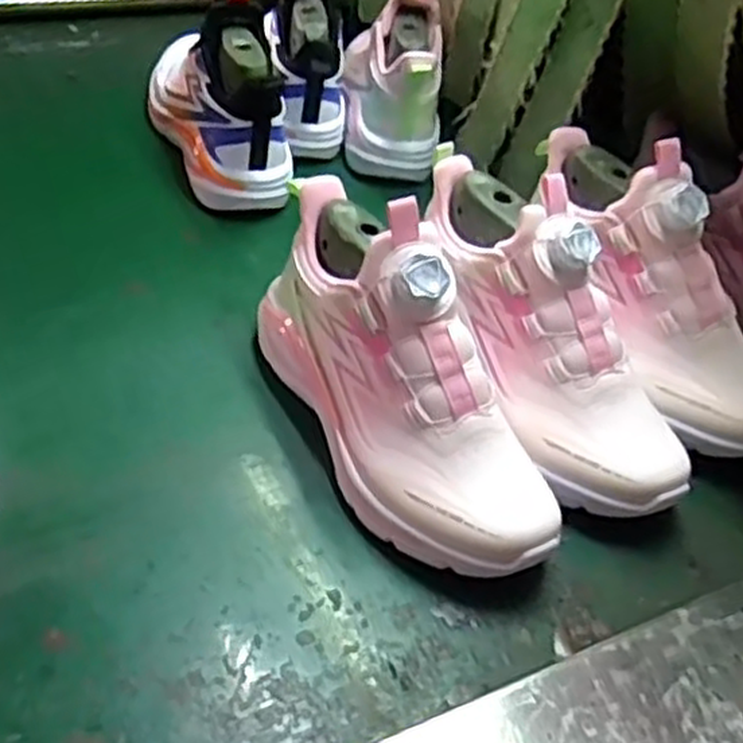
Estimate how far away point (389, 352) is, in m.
0.461
